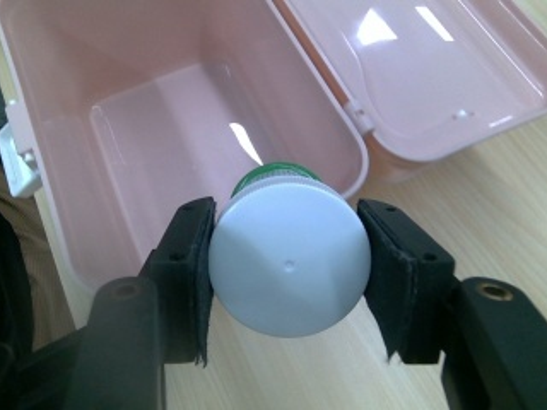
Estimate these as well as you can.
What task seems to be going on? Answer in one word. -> Packing
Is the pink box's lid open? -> Yes, it's open.
What's the distance to point (x=346, y=163) from the camera position? Roughly is fine. -> 22 centimetres
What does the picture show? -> A black gripper holds a round white-topped container with a bit of green near an open, empty pink box on a light wooden surface.
Check the photo: how much farther is point (x=253, y=23) than the white-capped bottle @ (x=288, y=265)? Roughly is fine. -> 18 centimetres
